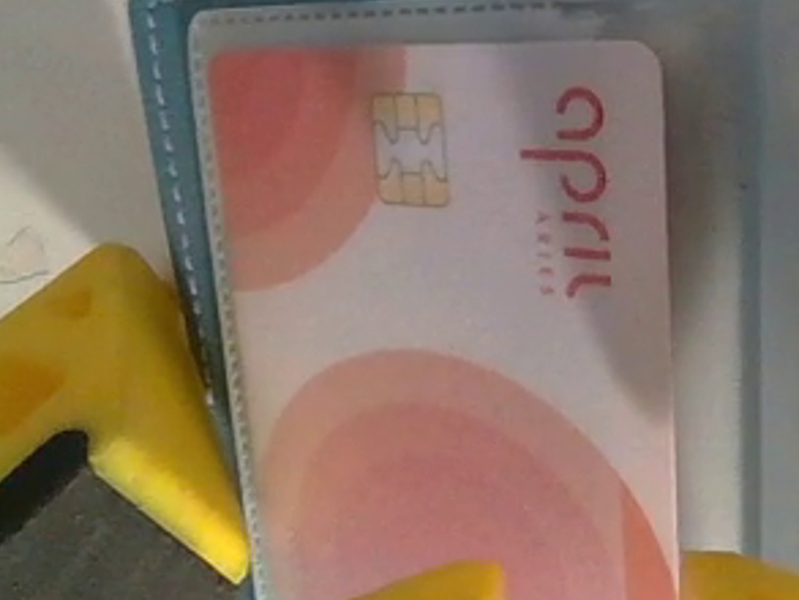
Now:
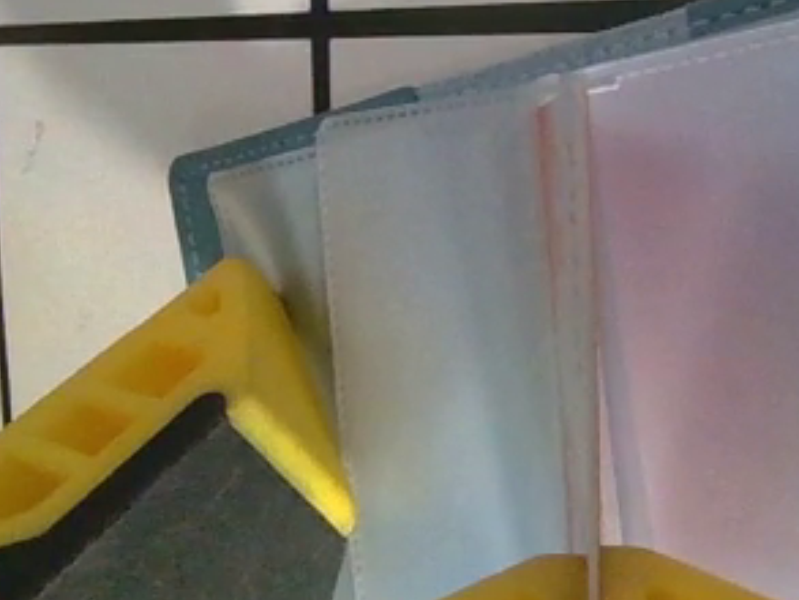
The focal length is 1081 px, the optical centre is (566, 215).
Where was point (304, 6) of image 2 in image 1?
out of view
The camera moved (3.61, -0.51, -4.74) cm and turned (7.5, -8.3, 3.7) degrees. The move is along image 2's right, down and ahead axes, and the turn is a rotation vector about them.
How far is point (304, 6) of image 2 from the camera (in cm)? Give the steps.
Match in image 1: out of view, so can't triangulate
Depth ≈ 16.2 cm
